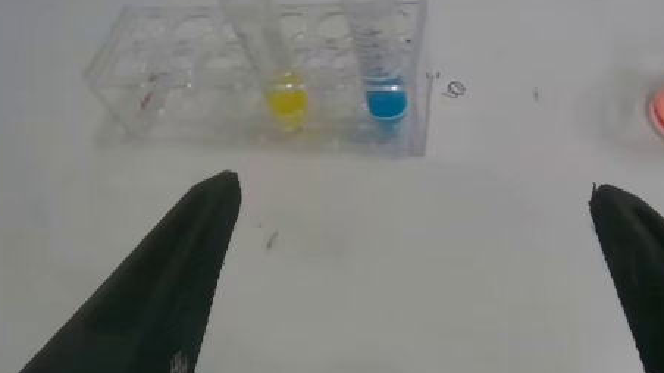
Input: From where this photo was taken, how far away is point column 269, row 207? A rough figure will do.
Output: It's roughly 36 cm from the lens.
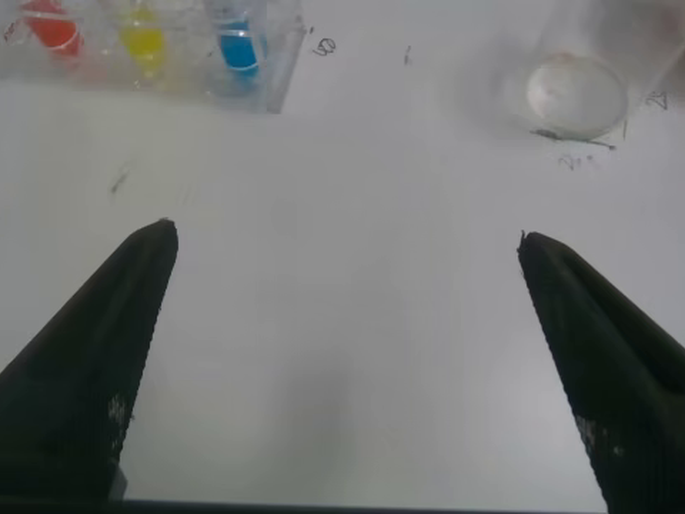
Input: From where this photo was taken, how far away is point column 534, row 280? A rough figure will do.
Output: It's roughly 12 cm from the lens.
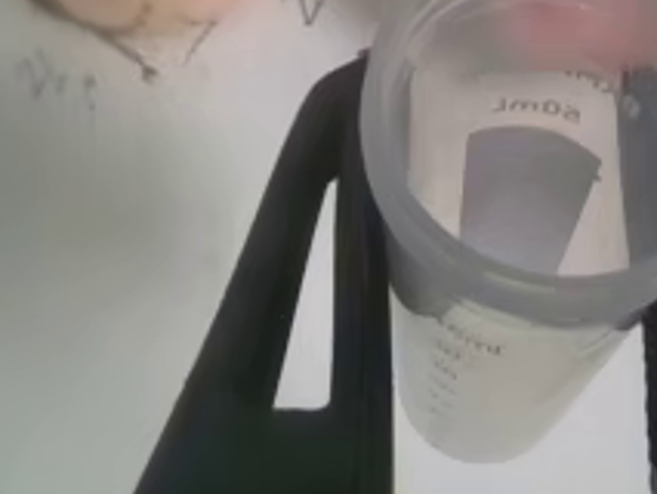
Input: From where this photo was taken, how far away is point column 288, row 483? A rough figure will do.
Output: It's roughly 8 cm from the lens.
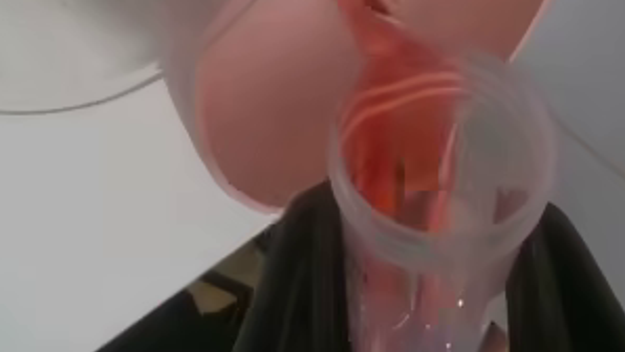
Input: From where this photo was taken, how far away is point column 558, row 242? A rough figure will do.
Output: It's roughly 11 cm from the lens.
